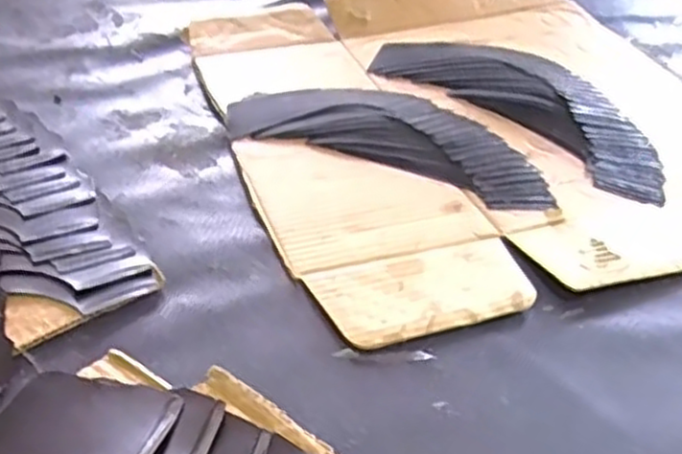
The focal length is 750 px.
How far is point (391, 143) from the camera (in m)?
0.595
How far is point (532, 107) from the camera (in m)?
0.636
